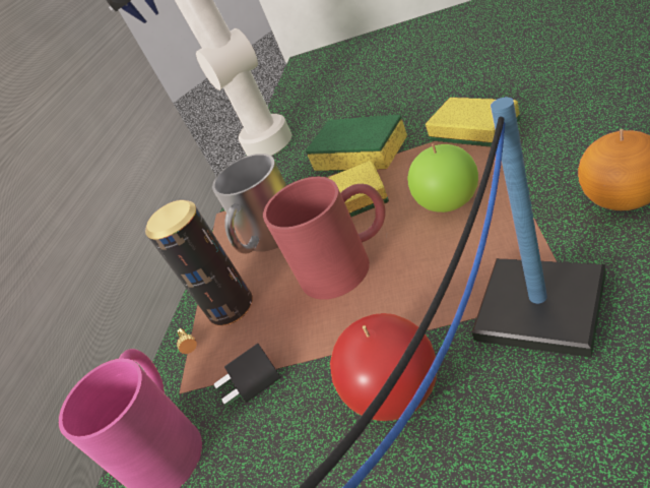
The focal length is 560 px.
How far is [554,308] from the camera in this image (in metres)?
0.44

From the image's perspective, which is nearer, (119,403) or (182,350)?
(119,403)

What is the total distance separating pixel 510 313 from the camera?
0.45 meters

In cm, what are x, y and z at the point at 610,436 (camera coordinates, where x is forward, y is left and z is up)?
(37.2, -18.6, -12.6)

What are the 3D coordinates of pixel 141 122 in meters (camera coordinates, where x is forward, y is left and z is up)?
(1.129, 0.372, 0.246)

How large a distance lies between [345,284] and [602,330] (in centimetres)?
22.6

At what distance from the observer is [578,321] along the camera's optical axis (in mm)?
425

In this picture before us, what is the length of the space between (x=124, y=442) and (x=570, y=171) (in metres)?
0.48

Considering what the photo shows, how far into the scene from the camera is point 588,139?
59.9 cm

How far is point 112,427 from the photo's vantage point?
40.2 centimetres

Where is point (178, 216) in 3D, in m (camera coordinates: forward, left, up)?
(0.515, 0.136, 0.026)

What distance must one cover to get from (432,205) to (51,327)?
61.3 cm

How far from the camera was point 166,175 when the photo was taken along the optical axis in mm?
1178

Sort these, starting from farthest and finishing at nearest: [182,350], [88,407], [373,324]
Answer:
1. [182,350]
2. [88,407]
3. [373,324]

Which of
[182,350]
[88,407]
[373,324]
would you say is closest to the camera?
[373,324]

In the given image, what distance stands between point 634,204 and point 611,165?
4.1 centimetres

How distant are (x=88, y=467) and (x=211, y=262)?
1.752 feet

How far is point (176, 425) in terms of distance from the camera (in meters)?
0.45

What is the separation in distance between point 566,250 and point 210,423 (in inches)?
13.77

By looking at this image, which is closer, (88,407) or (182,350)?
(88,407)

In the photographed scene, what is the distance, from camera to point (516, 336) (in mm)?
436

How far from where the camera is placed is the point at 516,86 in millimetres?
727
